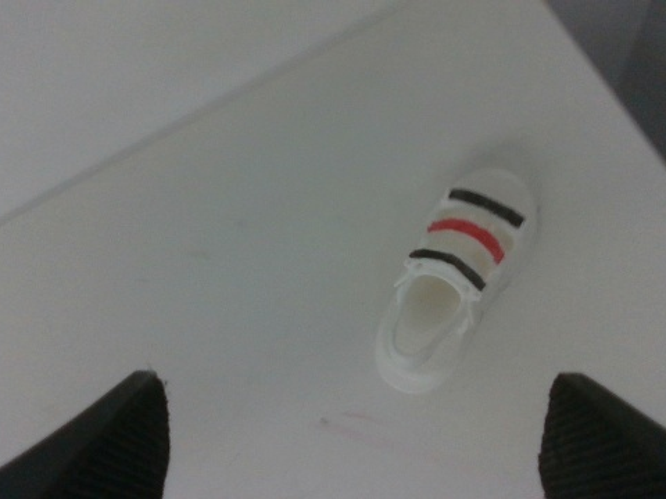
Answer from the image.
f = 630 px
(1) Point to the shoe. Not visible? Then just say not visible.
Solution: column 458, row 290
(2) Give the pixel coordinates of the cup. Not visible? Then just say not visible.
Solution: not visible
